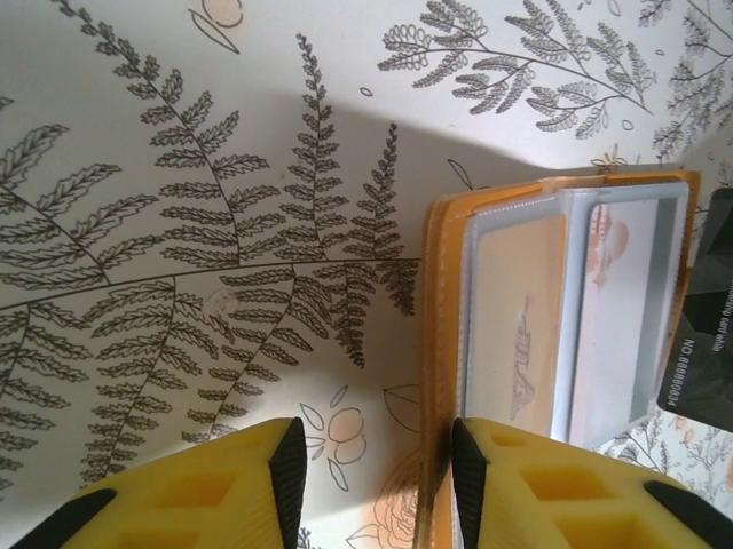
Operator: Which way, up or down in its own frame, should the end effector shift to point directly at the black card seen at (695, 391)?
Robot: down
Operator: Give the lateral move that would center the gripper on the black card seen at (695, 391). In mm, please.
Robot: 120 right
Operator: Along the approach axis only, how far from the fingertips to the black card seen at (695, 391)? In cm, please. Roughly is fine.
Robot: 6
